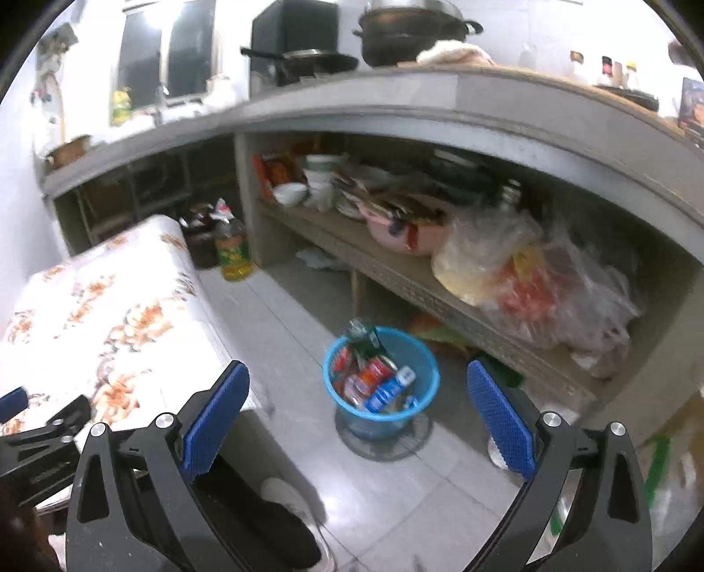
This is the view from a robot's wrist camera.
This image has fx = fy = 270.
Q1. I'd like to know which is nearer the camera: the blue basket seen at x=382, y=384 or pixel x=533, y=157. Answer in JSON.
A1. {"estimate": "pixel x=533, y=157"}

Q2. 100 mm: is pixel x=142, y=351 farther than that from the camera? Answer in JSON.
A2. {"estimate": true}

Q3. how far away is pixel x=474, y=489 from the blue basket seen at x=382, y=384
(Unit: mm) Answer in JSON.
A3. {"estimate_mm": 393}

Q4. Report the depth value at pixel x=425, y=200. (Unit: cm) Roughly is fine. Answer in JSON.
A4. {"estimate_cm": 74}

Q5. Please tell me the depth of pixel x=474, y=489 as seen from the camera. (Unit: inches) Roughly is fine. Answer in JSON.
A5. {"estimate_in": 20}

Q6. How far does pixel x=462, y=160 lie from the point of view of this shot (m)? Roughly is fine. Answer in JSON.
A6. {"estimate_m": 0.67}

